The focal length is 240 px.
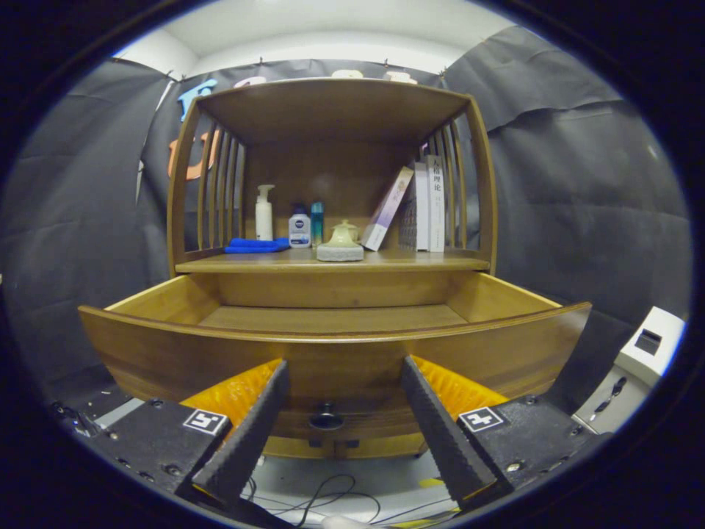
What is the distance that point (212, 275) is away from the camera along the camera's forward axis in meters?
0.402

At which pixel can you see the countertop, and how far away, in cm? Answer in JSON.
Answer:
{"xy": [336, 261], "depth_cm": 37.5}

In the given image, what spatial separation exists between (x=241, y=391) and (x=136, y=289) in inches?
52.12

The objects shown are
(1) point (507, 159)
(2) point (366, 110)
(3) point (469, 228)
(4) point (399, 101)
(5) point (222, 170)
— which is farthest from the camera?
(3) point (469, 228)

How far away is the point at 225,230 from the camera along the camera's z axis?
550mm

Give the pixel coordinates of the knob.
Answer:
[327,418]

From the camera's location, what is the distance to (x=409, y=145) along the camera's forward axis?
2.193 feet

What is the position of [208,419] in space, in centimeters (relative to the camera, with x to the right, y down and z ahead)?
(-5.3, 6.6, 5.9)

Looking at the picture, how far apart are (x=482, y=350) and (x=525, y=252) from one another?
0.911 meters

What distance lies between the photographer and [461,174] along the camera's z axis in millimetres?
444

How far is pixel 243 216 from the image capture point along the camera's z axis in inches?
26.01

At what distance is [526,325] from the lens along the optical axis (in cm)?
14.6

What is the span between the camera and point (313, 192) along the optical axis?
26.96 inches

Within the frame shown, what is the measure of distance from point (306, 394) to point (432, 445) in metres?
0.097

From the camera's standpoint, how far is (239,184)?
63.4 cm

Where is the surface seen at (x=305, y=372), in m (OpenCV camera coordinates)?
(-0.030, 0.079, 0.137)

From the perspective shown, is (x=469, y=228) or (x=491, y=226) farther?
(x=469, y=228)

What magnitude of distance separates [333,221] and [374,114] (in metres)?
0.374

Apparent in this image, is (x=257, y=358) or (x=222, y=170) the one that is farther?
(x=222, y=170)
